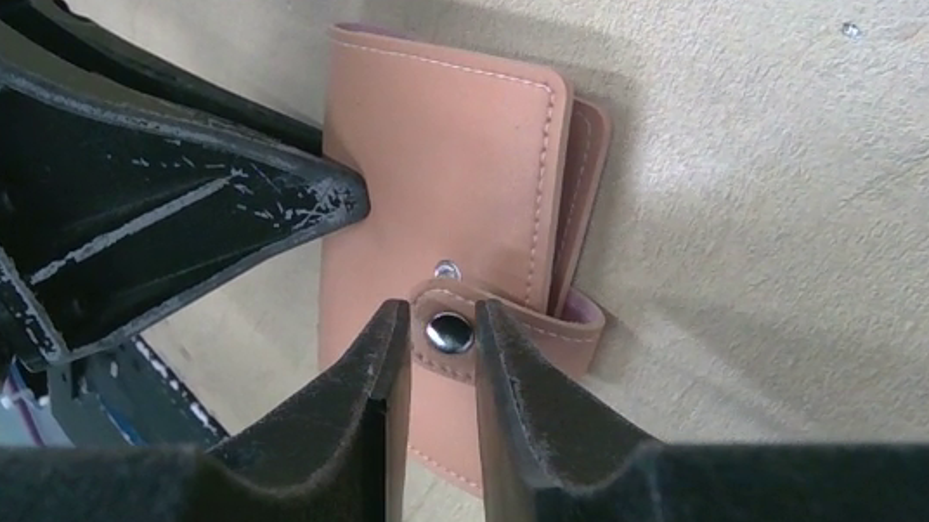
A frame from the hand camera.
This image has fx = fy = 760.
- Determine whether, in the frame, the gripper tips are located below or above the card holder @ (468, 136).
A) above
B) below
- B) below
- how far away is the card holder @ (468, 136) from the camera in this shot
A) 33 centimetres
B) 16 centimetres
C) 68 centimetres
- B) 16 centimetres
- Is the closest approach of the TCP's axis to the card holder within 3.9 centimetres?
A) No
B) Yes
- B) Yes
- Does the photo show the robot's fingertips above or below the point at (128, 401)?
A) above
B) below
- A) above
